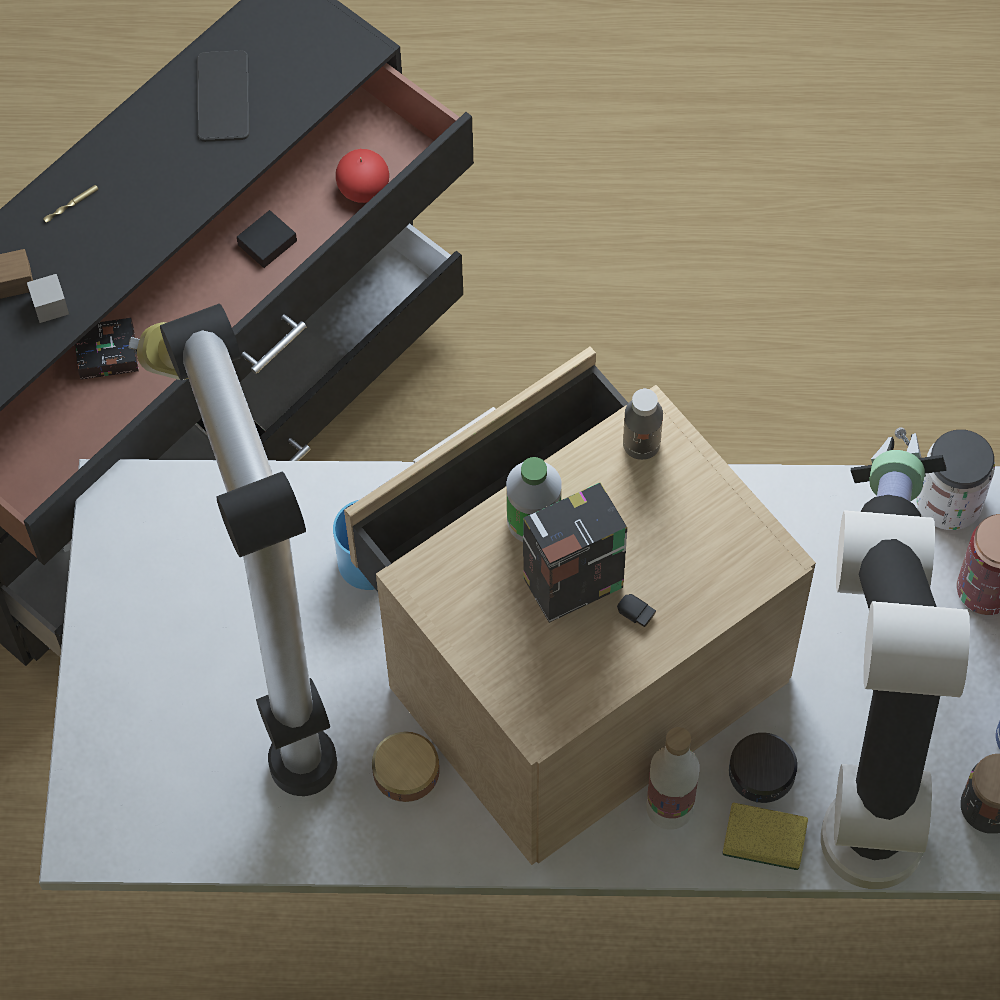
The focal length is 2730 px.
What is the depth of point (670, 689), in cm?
322.9
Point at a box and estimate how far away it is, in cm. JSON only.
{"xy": [574, 552], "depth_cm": 306.3}
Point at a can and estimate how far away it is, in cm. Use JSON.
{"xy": [405, 766], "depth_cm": 344.9}
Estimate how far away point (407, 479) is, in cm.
331.1
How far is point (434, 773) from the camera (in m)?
3.446
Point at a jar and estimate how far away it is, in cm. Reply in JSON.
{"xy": [960, 480], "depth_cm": 351.6}
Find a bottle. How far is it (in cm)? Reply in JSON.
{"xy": [673, 781], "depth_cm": 331.0}
